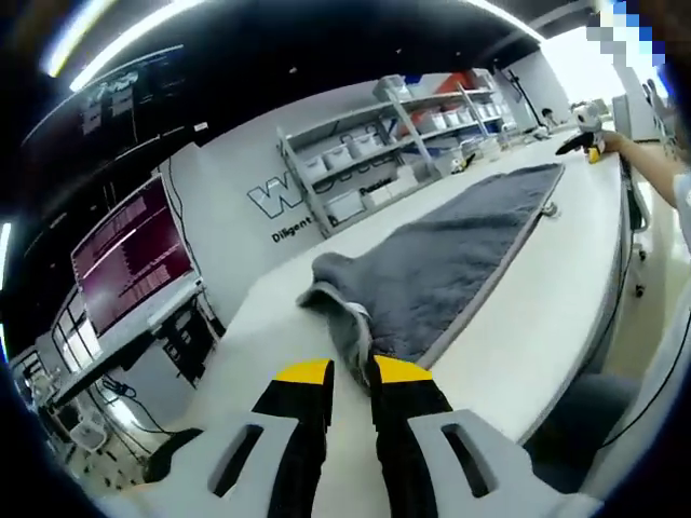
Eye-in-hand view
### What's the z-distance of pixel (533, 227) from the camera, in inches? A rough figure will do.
9 in

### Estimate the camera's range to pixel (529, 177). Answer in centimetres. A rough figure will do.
40 cm

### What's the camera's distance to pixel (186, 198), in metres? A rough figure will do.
2.24 m

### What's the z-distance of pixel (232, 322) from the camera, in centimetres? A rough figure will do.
54 cm

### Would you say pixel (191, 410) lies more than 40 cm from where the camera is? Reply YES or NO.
NO

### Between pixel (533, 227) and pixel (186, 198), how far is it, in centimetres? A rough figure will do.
312 cm

